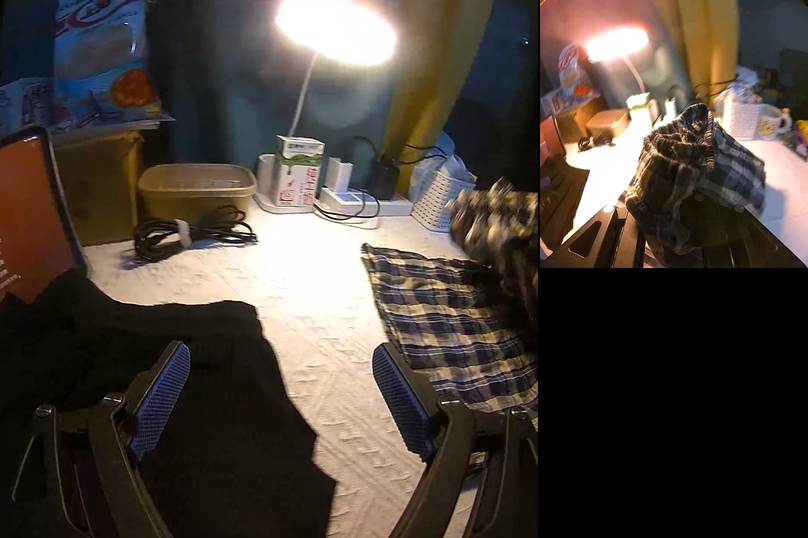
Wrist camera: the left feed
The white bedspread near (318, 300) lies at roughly 27.0 cm from the camera.
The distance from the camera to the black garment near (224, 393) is 16.2 cm.
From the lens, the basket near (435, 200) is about 42.5 cm away.
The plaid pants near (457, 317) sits 25.2 cm from the camera.
